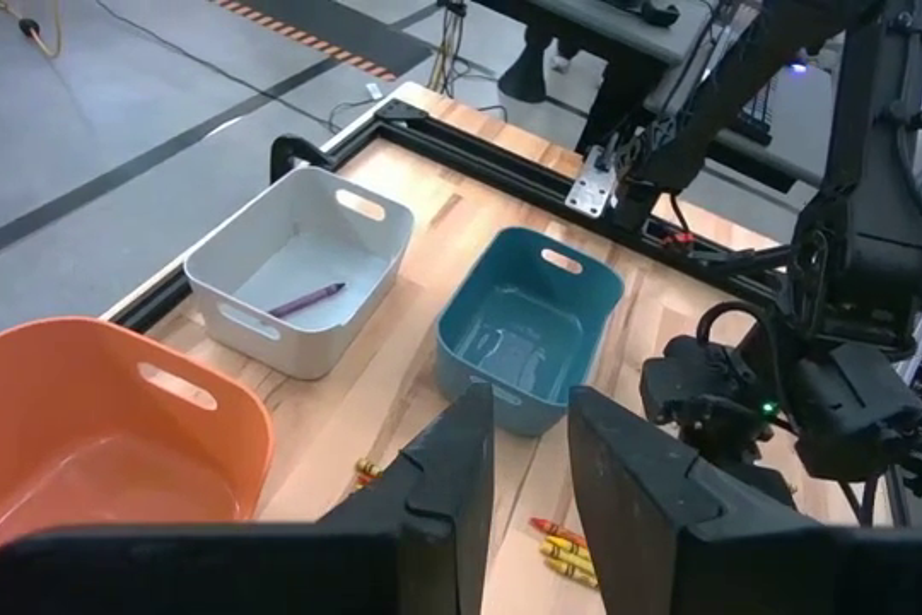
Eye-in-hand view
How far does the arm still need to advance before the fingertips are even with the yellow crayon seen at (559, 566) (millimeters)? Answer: The yellow crayon seen at (559, 566) is 247 mm ahead.
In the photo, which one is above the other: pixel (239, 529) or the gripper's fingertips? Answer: In the photo, the gripper's fingertips are above pixel (239, 529).
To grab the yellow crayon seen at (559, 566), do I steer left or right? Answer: The yellow crayon seen at (559, 566)? right.
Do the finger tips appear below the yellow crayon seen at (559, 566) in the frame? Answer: No.
